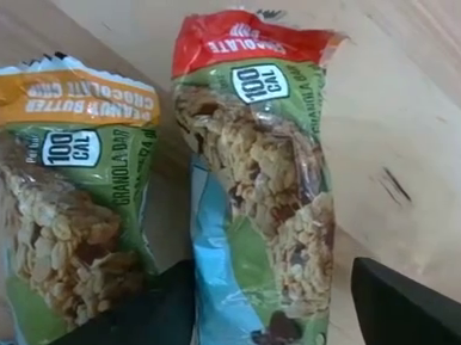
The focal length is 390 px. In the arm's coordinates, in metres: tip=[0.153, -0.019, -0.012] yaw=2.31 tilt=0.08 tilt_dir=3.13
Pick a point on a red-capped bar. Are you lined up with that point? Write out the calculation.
Red-capped bar: at (259, 215)
Spot straight below the gripper: (282, 279)
Gap right in the image ≈ -0.009 m
Gap up in the image ≈ 0.026 m
Image right, in the arm's axes = (cos(yaw), sin(yaw)) = (cos(2.31), sin(2.31)) = (-0.674, 0.739)
Image up, in the arm's axes = (-sin(yaw), cos(yaw)) = (-0.739, -0.674)
Move = gap right * image right + gap up * image up = -0.009 * (-0.674, 0.739) + 0.026 * (-0.739, -0.674) = (-0.013, -0.024) m
New position = tip + move = (0.153, -0.019) + (-0.013, -0.024) = (0.140, -0.043) m
Length of the move = sqrt((-0.013)^2 + (-0.024)^2) = 0.027 m
Lined up (within 0.02 m)? 0.027 >= 0.02, so no
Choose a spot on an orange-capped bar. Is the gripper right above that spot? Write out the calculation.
Orange-capped bar: at (61, 196)
Spot straight below the gripper: (282, 279)
Gap right in the image ≈ -0.048 m
Gap up in the image ≈ 0.030 m
Image right, in the arm's axes = (cos(yaw), sin(yaw)) = (cos(2.31), sin(2.31)) = (-0.674, 0.739)
Image up, in the arm's axes = (-sin(yaw), cos(yaw)) = (-0.739, -0.674)
Move = gap right * image right + gap up * image up = -0.048 * (-0.674, 0.739) + 0.030 * (-0.739, -0.674) = (0.010, -0.056) m
New position = tip + move = (0.153, -0.019) + (0.010, -0.056) = (0.163, -0.075) m
Length of the move = sqrt(0.010^2 + (-0.056)^2) = 0.057 m
Lined up (within 0.02 m)? 0.057 >= 0.02, so no
